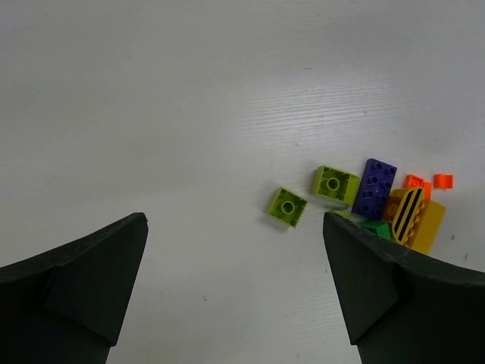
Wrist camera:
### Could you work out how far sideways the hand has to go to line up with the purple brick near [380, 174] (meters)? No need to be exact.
right 0.15

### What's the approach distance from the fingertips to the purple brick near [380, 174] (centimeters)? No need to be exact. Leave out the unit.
13

